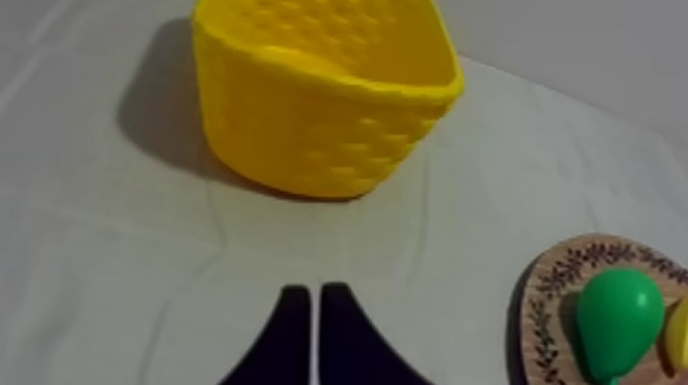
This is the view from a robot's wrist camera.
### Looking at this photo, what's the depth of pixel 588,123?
71.8 centimetres

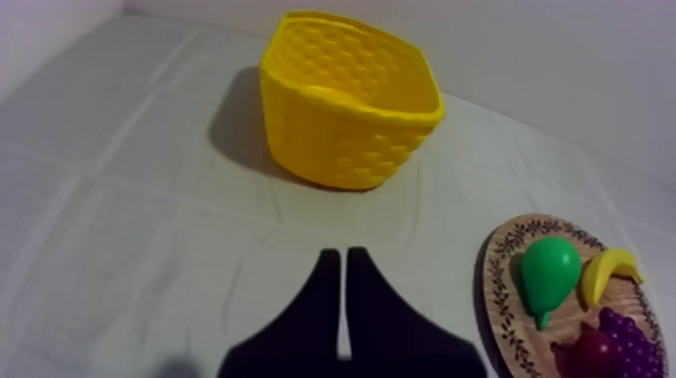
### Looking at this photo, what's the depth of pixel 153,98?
44.8 centimetres

